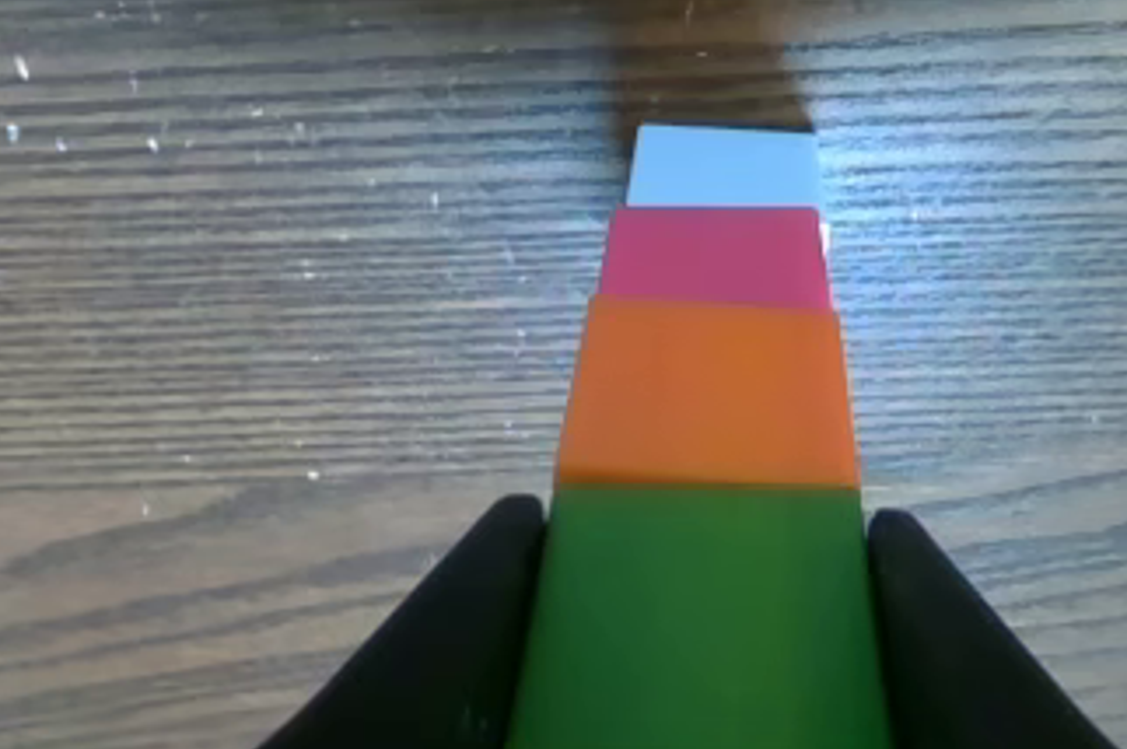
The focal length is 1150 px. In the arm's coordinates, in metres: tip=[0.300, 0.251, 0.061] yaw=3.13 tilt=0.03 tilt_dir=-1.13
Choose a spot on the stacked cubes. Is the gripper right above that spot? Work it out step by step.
Stacked cubes: at (701, 407)
Where the gripper would land: (714, 181)
Error right in the picture ≈ 0.000 m
Error up in the picture ≈ 0.010 m (as if seen from straight overhead; perspective puts the point's pixel below the landing spot)
Picture right, in the arm's axes = (cos(yaw), sin(yaw)) = (cos(3.13), sin(3.13)) = (-1.000, 0.012)
Picture up, in the arm's axes = (-sin(yaw), cos(yaw)) = (-0.012, -1.000)
Move = error right × picture right + error up × picture up = 0.000 × (-1.000, 0.012) + 0.010 × (-0.012, -1.000) = (0.000, -0.010) m
Goal = tip + move = (0.300, 0.251) + (0.000, -0.010) = (0.300, 0.241) m
Length of the move = √(0.000² + (-0.010)²) = 0.010 m
Lined up (within 0.02 m)? 0.010 < 0.02, so yes
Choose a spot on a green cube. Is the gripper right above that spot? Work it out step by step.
Green cube: at (701, 687)
Where the gripper would land: (714, 181)
Error right in the picture ≈ 0.001 m
Error up in the picture ≈ 0.009 m (as if seen from straight overhead; perspective puts the point's pixel below the landing spot)
Picture right, in the arm's axes = (cos(yaw), sin(yaw)) = (cos(3.13), sin(3.13)) = (-1.000, 0.012)
Picture up, in the arm's axes = (-sin(yaw), cos(yaw)) = (-0.012, -1.000)
Move = error right × picture right + error up × picture up = 0.001 × (-1.000, 0.012) + 0.009 × (-0.012, -1.000) = (-0.001, -0.009) m
Goal = tip + move = (0.300, 0.251) + (-0.001, -0.009) = (0.299, 0.242) m
Length of the move = √((-0.001)² + (-0.009)²) = 0.009 m
Lined up (within 0.02 m)? 0.009 < 0.02, so yes
